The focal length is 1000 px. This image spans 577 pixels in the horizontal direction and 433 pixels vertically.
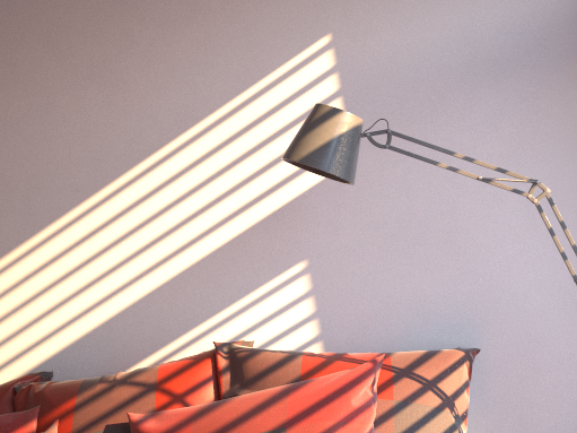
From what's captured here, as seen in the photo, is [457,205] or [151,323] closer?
[457,205]

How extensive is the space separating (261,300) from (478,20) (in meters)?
1.04

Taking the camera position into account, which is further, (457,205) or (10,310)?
(10,310)

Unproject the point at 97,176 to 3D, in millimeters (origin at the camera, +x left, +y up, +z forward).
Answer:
(606, 122, 3232)

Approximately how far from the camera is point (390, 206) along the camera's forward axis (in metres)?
3.03

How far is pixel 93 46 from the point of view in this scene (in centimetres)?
322

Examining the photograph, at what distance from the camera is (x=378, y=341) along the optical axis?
9.99ft

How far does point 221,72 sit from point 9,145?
2.44 ft

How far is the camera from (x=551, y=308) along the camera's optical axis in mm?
2930

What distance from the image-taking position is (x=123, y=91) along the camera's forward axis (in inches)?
126

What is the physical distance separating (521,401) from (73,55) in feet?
5.74

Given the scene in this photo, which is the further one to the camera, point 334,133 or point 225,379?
point 225,379

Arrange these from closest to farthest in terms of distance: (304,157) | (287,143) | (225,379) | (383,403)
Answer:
(304,157) → (383,403) → (225,379) → (287,143)

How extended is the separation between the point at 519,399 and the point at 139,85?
152 centimetres

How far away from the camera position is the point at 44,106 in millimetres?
3265

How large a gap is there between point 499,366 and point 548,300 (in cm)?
24

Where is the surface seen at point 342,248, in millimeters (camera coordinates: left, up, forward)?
(-165, -97, 3062)

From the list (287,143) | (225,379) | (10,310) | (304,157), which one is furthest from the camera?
(10,310)

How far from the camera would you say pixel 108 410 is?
2.86 meters

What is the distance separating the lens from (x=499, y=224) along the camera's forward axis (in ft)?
9.71

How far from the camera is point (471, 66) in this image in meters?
2.97

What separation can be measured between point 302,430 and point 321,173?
67cm

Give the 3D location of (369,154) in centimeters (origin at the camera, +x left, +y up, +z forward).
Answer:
(-24, 18, 304)
